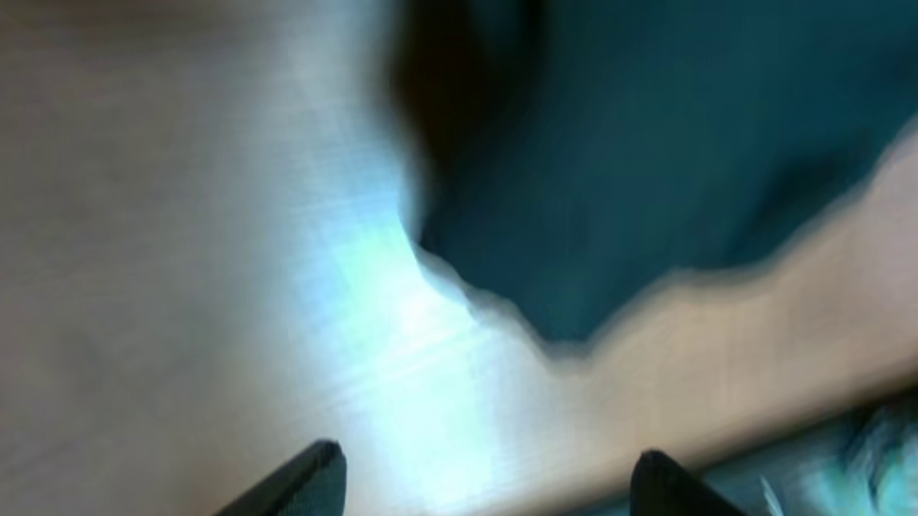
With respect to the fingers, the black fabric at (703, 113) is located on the right.
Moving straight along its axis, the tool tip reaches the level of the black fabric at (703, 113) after 12.0 cm.
